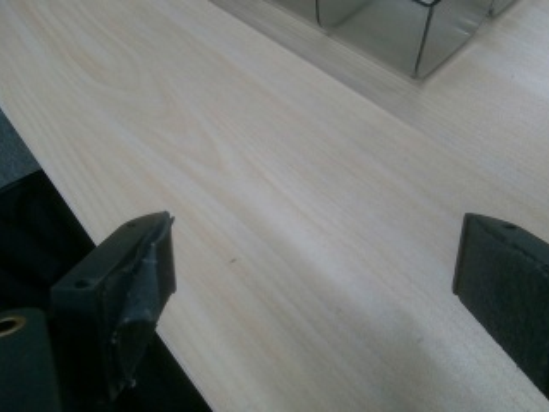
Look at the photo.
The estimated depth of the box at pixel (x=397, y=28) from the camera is 158 millimetres.
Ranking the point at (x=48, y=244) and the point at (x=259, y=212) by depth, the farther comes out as the point at (x=48, y=244).
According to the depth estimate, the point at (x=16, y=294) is 248 millimetres from the camera.
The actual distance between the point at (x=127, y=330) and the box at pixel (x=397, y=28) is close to 155 millimetres.
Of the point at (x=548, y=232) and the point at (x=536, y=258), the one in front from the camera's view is the point at (x=536, y=258).
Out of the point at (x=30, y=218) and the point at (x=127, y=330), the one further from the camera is the point at (x=30, y=218).
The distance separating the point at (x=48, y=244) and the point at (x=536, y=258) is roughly 298 millimetres.
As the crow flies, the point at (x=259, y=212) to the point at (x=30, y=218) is 226 millimetres.
